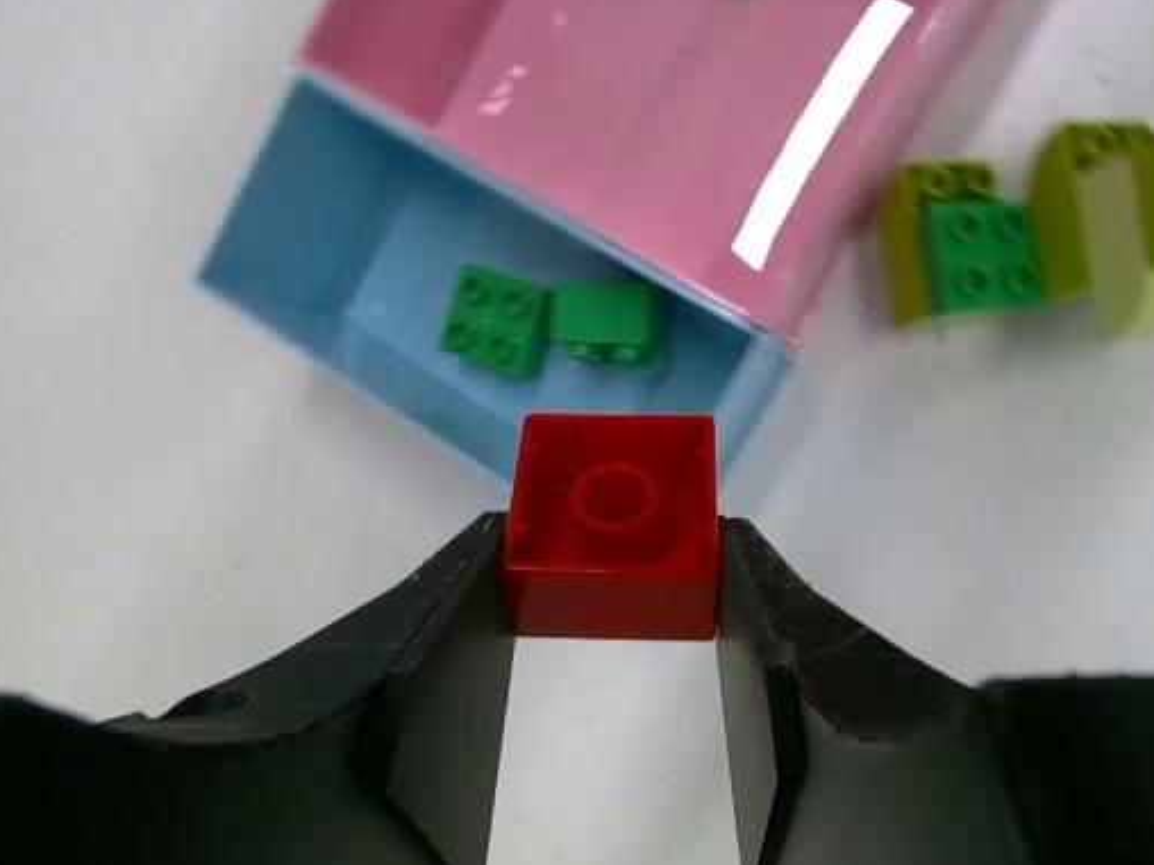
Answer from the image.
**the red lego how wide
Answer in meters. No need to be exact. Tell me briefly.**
About 0.03 meters across.

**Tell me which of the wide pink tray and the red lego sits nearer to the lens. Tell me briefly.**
The red lego is closer.

